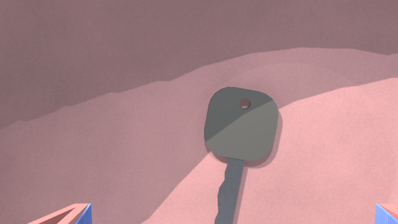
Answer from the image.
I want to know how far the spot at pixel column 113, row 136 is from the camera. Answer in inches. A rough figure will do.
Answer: Estimated at 5 inches.
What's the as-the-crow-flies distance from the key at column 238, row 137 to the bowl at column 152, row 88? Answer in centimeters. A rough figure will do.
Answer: My estimate is 3 centimeters.
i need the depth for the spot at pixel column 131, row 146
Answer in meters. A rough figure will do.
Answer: Looks like 0.13 meters.
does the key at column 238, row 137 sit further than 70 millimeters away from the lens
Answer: Yes
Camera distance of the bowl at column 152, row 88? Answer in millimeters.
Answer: The depth is 131 millimeters.
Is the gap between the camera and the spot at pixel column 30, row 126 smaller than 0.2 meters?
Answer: Yes
